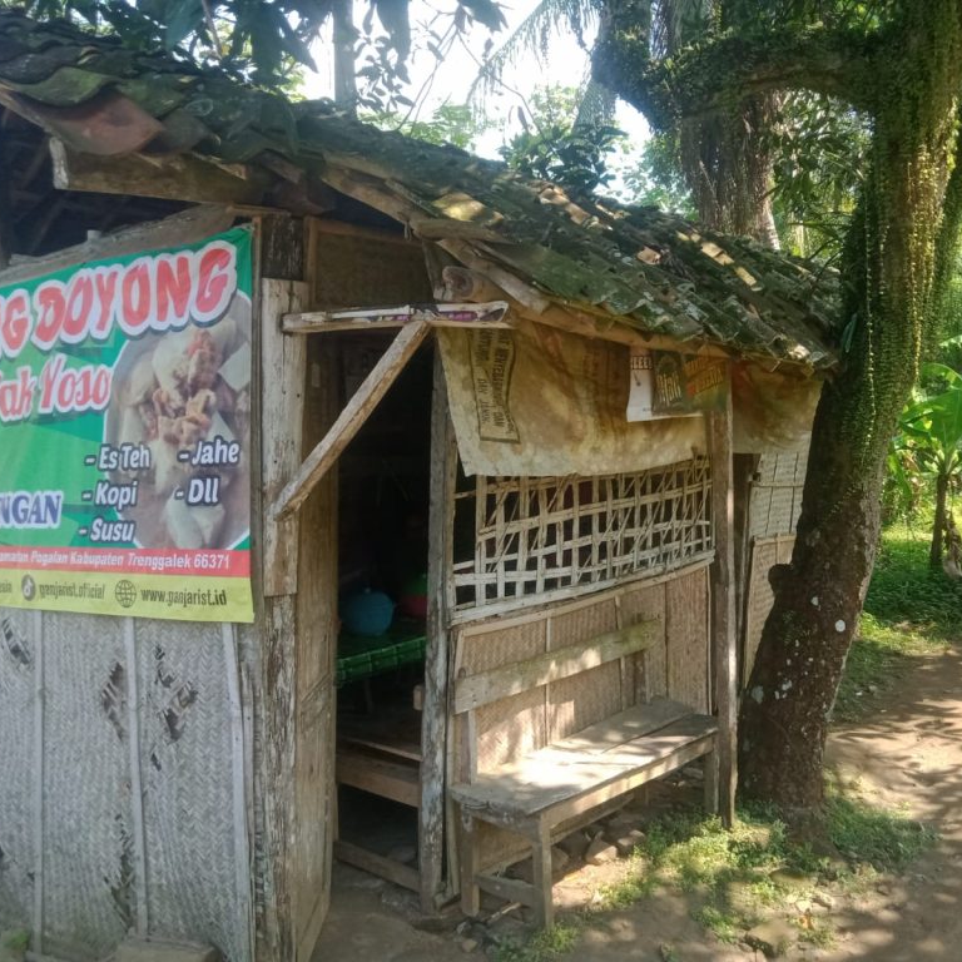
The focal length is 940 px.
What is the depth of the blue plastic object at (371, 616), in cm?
524.6
